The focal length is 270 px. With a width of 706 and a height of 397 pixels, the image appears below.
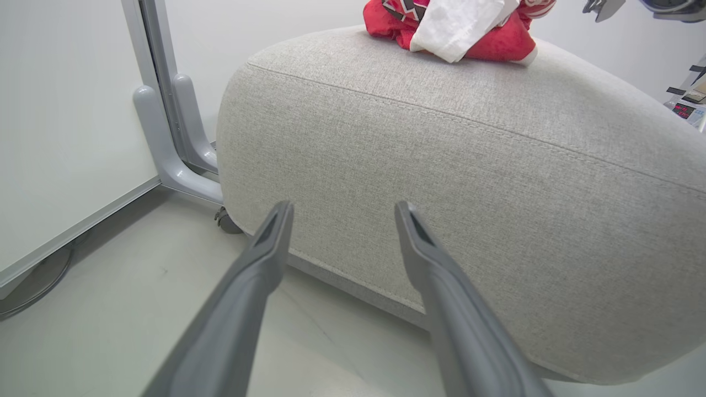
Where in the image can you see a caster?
[229,222]

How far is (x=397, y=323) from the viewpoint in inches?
16.42

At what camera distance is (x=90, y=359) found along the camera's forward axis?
32.6cm

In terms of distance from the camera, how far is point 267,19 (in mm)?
655

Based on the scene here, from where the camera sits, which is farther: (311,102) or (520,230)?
(311,102)

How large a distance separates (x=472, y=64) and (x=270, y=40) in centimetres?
59.6

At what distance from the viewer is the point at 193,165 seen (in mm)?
571

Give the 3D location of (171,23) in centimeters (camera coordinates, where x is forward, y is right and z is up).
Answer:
(44.5, -30.4, 28.0)

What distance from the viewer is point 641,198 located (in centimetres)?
18.5

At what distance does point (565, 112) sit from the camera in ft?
0.71

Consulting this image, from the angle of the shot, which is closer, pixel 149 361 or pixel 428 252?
pixel 428 252

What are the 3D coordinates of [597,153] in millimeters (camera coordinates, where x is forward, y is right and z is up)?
(196, 184, 27)

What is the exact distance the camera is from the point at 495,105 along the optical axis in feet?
0.73

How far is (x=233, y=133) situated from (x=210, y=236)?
0.29 metres

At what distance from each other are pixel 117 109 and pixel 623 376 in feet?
2.33

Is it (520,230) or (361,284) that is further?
(361,284)

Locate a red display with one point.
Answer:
(684,111)

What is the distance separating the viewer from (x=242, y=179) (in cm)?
32.8

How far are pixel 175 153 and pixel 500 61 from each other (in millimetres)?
556
